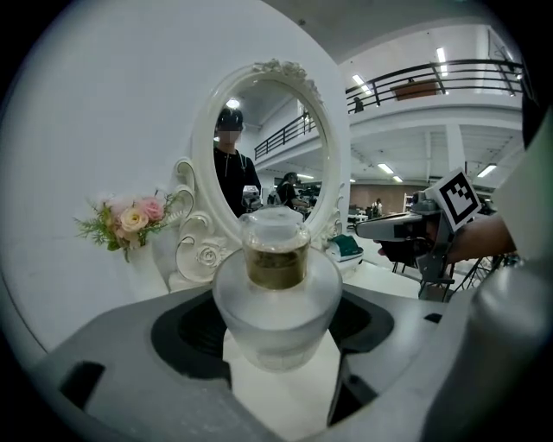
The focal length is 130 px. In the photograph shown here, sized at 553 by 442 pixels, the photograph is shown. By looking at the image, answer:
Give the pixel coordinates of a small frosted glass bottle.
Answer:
(277,297)

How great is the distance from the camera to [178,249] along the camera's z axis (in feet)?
0.88

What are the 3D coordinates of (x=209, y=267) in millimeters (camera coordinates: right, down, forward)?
(-174, 122, 307)

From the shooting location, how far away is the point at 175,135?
241mm

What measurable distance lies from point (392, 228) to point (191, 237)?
0.40 metres

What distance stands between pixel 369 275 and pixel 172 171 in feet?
2.71

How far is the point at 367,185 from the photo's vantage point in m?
4.53

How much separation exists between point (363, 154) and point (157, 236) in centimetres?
477.4

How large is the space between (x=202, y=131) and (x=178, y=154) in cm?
8.1

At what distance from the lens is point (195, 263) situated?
29.6cm

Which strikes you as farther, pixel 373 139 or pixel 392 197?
pixel 392 197

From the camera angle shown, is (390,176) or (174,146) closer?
(174,146)

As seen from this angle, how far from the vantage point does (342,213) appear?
2.000 feet

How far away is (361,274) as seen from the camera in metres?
0.52

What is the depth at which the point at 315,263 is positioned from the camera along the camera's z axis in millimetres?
94

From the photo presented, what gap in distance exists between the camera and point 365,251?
9.636 feet

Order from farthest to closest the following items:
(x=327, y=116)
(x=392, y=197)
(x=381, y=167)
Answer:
(x=392, y=197) > (x=381, y=167) > (x=327, y=116)

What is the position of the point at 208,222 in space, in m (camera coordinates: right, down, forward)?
(-0.165, 0.005, 0.297)
